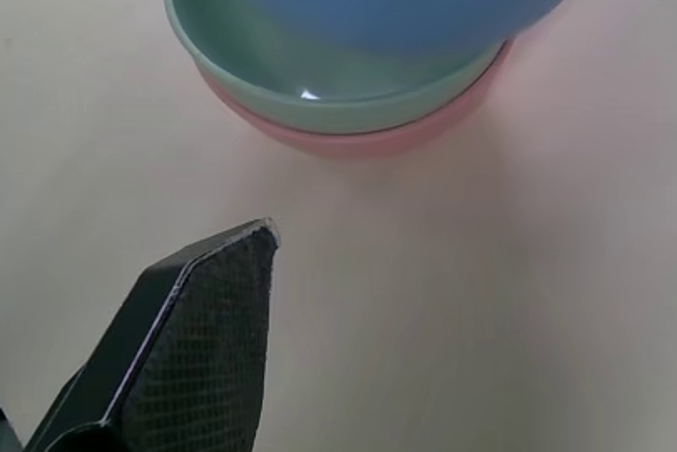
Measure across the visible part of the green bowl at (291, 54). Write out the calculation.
Physical span ≈ 10.2 cm
Opposite edges: (170, 17), (448, 102)
Span in the image = sqrt((448 - 170)^2 + (102 - 17)^2) = 291 px
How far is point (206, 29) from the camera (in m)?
0.25
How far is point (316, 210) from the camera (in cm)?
25.5
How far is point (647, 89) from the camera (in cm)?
29.3
